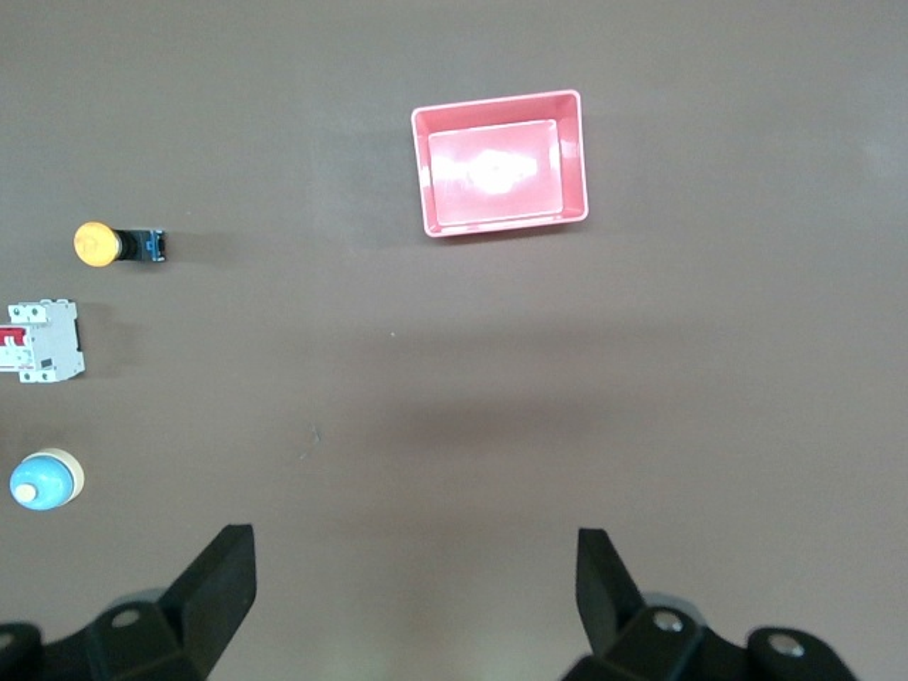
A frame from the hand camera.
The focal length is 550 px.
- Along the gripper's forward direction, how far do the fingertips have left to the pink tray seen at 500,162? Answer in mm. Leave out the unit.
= 398
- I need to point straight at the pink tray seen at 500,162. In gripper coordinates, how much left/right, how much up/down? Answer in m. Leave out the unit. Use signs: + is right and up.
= [0.056, 0.192]
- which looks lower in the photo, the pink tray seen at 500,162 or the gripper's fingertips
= the gripper's fingertips
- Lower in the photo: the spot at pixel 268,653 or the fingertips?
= the spot at pixel 268,653
